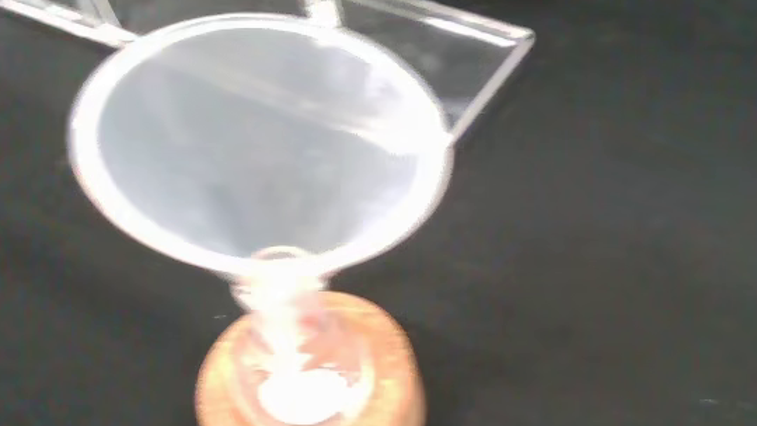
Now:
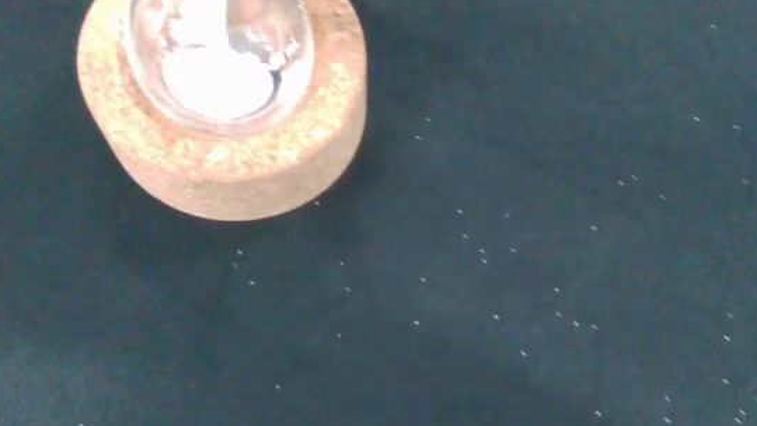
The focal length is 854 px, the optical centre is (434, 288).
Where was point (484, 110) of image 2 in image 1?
[518, 402]
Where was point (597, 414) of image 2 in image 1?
out of view
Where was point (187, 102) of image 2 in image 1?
[273, 421]
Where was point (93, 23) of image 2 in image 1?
[208, 365]
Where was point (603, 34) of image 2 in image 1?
[617, 331]
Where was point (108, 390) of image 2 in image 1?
out of view
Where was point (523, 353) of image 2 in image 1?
out of view
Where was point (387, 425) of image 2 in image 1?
out of view
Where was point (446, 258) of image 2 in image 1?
out of view
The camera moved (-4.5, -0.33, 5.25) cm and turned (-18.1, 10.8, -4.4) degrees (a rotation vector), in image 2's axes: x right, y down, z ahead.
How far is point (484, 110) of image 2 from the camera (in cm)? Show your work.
Same point in image 1: (518, 402)
Lens distortion: small
Without the rotation = (518, 402) rotated by (18.1, -10.8, 4.4) degrees = (357, 129)
Parallax in x = 357 - 484 = -127 px
Pixels from centre = 357 - 434 = -77 px
Depth = (focal length * move right - pixels from centre * move ahead) / parallax = (854 * (-4.5) - (-77) * 5.25) / (-127) = (-3843 - (-404.25)) / (-127) = -3438.75 / (-127) = 27.1 cm
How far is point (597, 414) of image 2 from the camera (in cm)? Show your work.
Same point in image 1: out of view, so can't triangulate
Depth: about 24.5 cm
